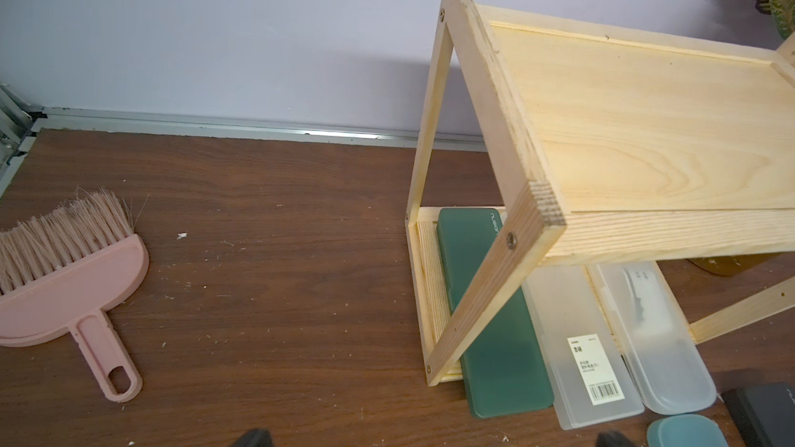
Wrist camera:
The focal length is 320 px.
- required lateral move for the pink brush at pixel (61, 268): left
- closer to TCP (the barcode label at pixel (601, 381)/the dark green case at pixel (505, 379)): the dark green case
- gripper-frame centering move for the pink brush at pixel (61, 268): left by 0.33 meters / down by 0.05 meters
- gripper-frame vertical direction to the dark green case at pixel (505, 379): down
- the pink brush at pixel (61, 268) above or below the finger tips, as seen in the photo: above
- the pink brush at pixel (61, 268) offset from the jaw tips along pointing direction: 0.18 meters
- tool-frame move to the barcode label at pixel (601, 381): right by 0.15 meters / down by 0.14 meters / forward by 0.14 meters
